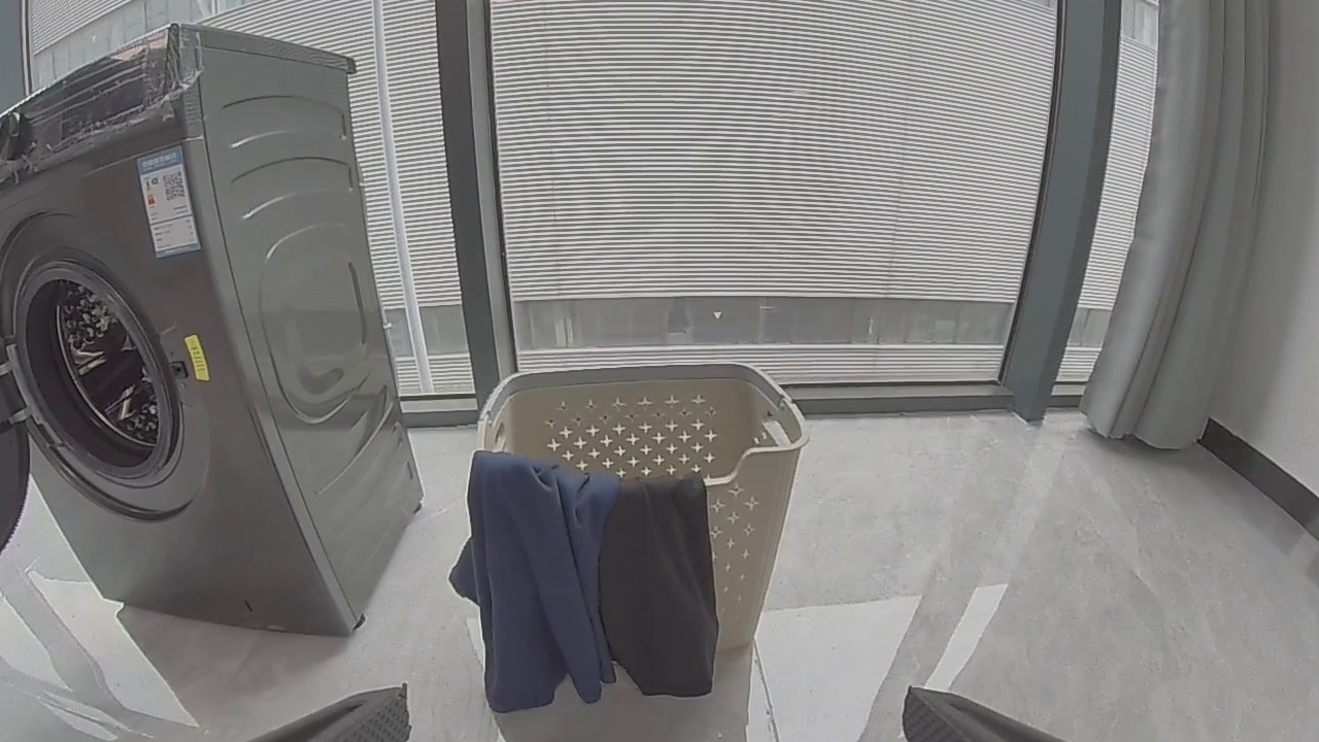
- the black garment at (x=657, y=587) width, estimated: 132 mm
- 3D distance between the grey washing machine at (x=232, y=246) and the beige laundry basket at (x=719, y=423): 689 mm
